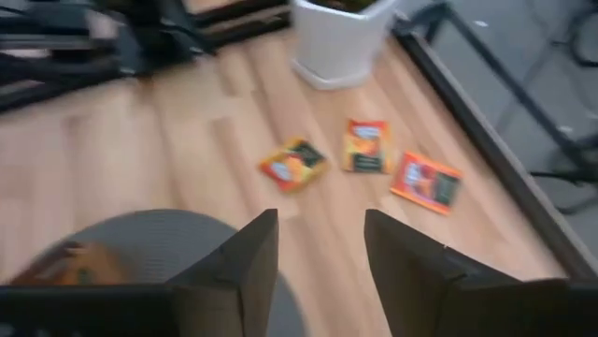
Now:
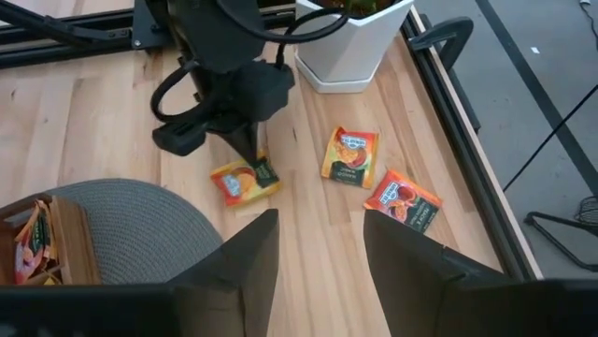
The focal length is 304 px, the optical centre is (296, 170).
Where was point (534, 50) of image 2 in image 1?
[481, 23]
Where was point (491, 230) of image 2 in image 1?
[510, 190]
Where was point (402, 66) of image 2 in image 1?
[391, 54]
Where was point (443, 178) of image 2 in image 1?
[455, 151]
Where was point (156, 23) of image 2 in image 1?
[140, 47]
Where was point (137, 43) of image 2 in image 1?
[127, 71]
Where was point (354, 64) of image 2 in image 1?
[355, 57]
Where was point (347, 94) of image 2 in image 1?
[349, 87]
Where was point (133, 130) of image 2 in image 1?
[142, 159]
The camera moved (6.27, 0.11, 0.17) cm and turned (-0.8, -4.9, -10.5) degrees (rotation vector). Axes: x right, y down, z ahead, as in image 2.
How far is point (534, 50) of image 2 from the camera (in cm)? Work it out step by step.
Match in image 1: (481, 23)
Lens distortion: small
With the camera's turn undone = (481, 23) rotated by (0.8, 4.9, 10.5) degrees = (546, 50)
Parallax in x = 546 - 534 = 12 px
Pixels from centre = 546 - 296 = 250 px
Depth = (focal length · move right - pixels from centre · move ahead) / parallax = (304 · 6.27 - 250 · 0.17) / 12 = (1906.08 - 42.5) / 12 = 1863.58 / 12 = 155.3 cm
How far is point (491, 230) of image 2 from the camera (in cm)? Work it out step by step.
Match in image 1: (510, 190)
Lens distortion: small
With the camera's turn undone = (510, 190) rotated by (0.8, 4.9, 10.5) degrees = (543, 231)
Parallax in x = 543 - 491 = 52 px
Pixels from centre = 543 - 296 = 247 px
Depth = (focal length · move right - pixels from centre · move ahead) / parallax = (304 · 6.27 - 247 · 0.17) / 52 = (1906.08 - 41.99) / 52 = 1864.09 / 52 = 35.8 cm
